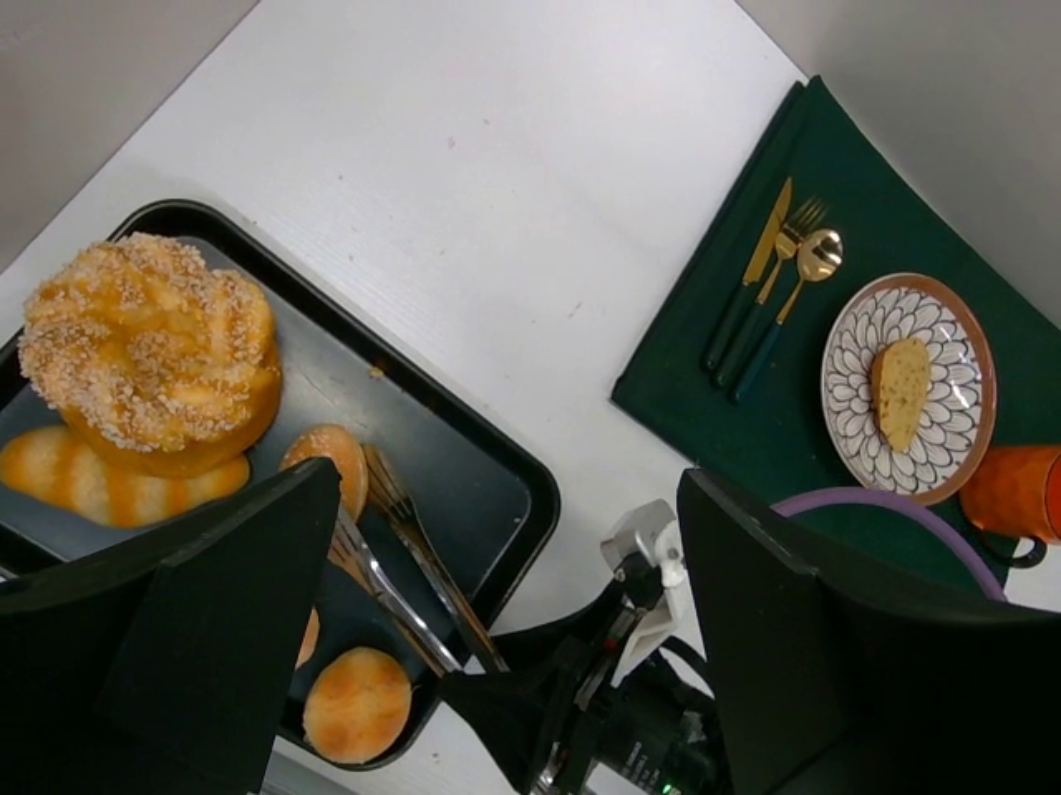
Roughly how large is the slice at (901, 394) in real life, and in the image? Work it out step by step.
Physical size ≈ 9.8 cm
Edges: (901, 342), (901, 451)
Apparent size = 451 − 342 = 109 px
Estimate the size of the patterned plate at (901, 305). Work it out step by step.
Physical size ≈ 19.8 cm
Edges: (909, 274), (909, 496)
Apparent size = 496 − 274 = 222 px
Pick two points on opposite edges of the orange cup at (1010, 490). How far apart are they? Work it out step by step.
Physical size ≈ 8.0 cm
Edges: (1010, 448), (1010, 535)
Apparent size = 535 − 448 = 87 px
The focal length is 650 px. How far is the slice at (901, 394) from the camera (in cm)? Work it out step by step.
Depth = focal length × physical size ÷ apparent size = 650 × 9.8 ÷ 109 = 58.4 cm
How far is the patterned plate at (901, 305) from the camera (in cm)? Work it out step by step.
Depth = focal length × physical size ÷ apparent size = 650 × 19.8 ÷ 222 = 58.0 cm
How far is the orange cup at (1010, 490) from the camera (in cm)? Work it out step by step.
Depth = focal length × physical size ÷ apparent size = 650 × 8.0 ÷ 87 = 59.8 cm
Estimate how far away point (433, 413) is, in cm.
46.7
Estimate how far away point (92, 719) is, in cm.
6.6
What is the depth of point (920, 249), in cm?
61.5
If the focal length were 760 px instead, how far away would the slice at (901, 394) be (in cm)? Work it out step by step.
Depth = focal length × physical size ÷ apparent size = 760 × 9.8 ÷ 109 = 68.3 cm
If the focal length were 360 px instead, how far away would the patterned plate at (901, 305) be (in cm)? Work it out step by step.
Depth = focal length × physical size ÷ apparent size = 360 × 19.8 ÷ 222 = 32.1 cm
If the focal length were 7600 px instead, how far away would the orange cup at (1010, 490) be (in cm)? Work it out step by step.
Depth = focal length × physical size ÷ apparent size = 7600 × 8.0 ÷ 87 = 698.9 cm
